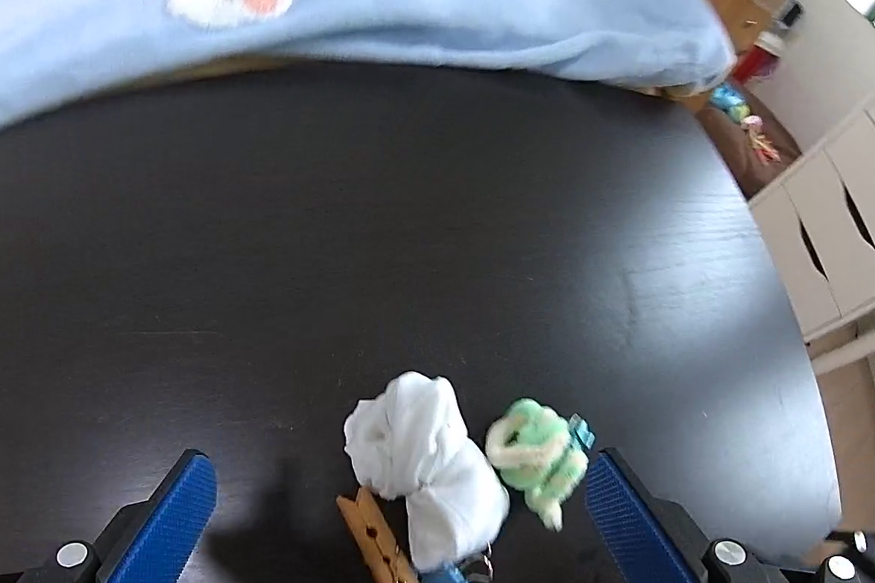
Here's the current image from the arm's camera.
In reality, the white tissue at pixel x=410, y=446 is 3.9 centimeters wide.
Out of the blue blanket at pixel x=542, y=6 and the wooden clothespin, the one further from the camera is the blue blanket.
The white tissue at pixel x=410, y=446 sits 14.8 centimeters from the camera.
